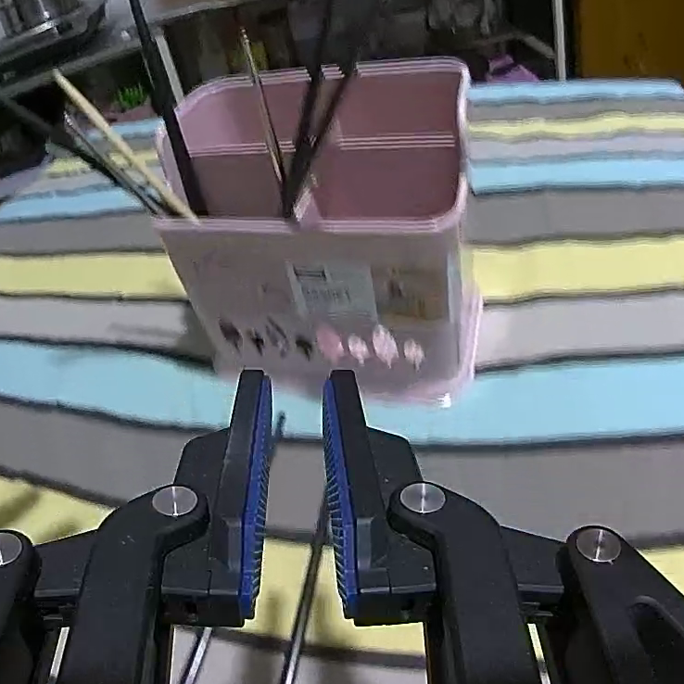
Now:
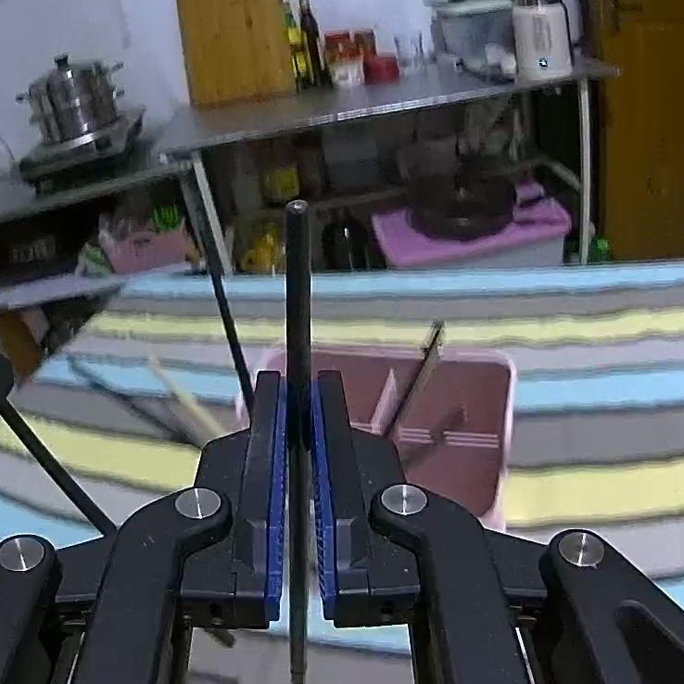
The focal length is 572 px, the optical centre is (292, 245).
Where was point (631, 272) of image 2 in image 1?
[606, 86]
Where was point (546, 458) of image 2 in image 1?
[524, 233]
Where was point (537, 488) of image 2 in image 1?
[515, 264]
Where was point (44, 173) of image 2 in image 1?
[6, 63]
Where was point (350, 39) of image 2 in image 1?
out of view
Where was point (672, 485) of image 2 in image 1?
[672, 259]
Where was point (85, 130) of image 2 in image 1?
[46, 17]
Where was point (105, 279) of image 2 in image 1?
hidden
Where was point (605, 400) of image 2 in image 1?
[586, 182]
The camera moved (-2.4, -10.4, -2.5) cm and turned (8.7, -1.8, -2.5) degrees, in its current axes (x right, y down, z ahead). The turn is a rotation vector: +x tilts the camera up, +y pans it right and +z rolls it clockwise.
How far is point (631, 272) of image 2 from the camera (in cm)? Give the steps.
Match in image 1: (606, 86)
Lens distortion: too large to triangulate
Depth ≈ 56.2 cm
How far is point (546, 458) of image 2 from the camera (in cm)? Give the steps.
Match in image 1: (524, 233)
Lens distortion: too large to triangulate
Depth ≈ 37.0 cm
